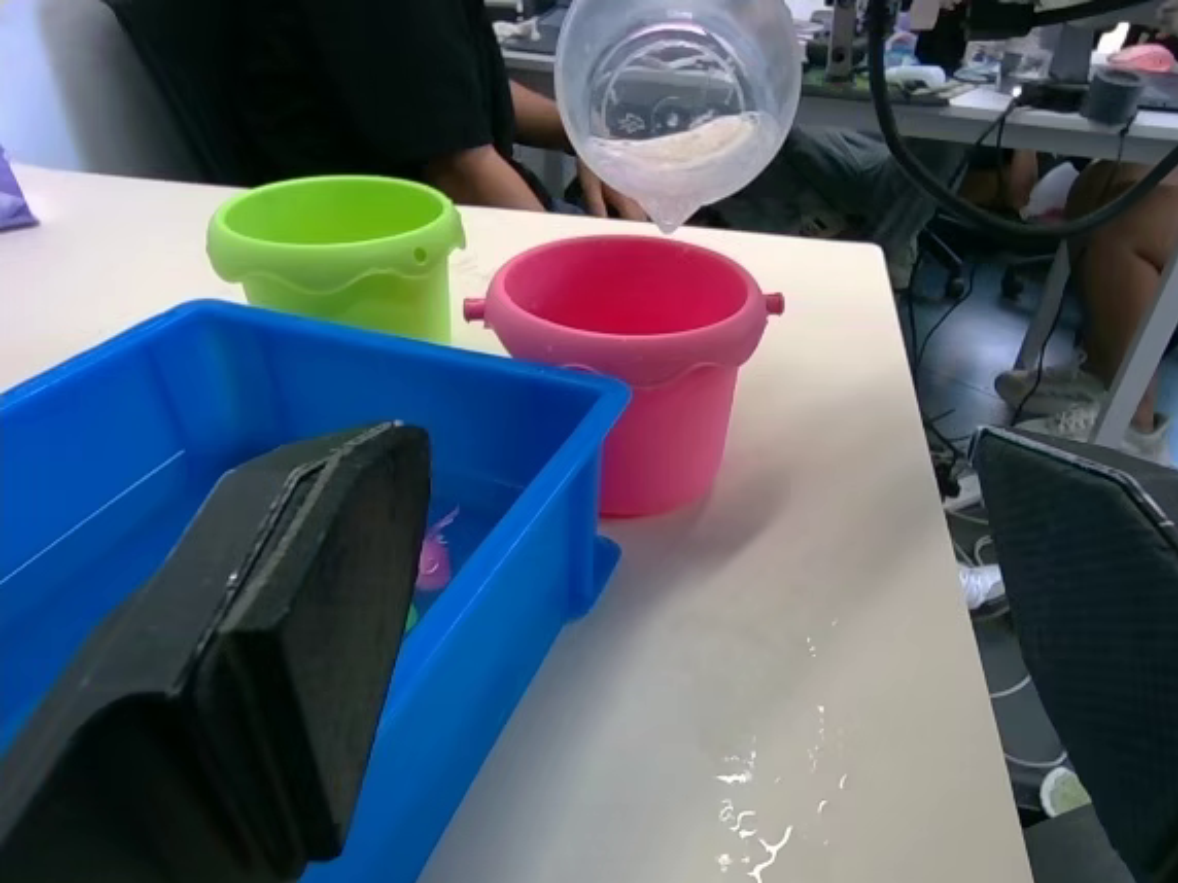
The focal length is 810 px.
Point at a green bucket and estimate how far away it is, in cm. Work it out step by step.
Location: (344, 248)
Edges: (212, 220), (446, 266)
Span in the image = √((446 - 212)² + (266 - 220)²) = 238 px
Actual span ≈ 10.5 cm
Depth = focal length × actual span / span in the image = 810 × 10.5 / 238 = 35.7 cm
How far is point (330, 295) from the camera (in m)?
0.34
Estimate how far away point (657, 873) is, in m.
0.21
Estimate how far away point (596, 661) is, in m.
0.28
